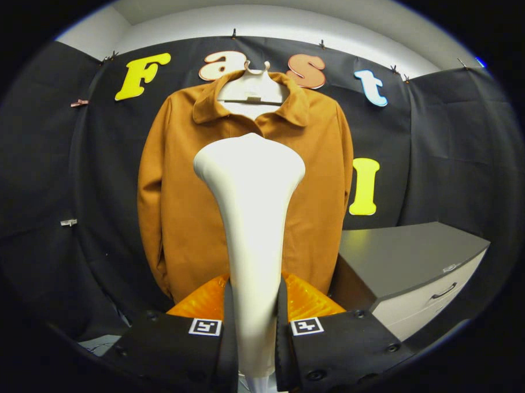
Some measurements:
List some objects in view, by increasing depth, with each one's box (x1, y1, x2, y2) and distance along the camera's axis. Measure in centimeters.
- brown jacket: [138, 70, 353, 302], 31.9 cm
- white mannequin: [217, 60, 289, 121], 34.0 cm
- yellow letter: [199, 51, 247, 81], 66.1 cm
- yellow letter: [349, 158, 379, 215], 80.1 cm

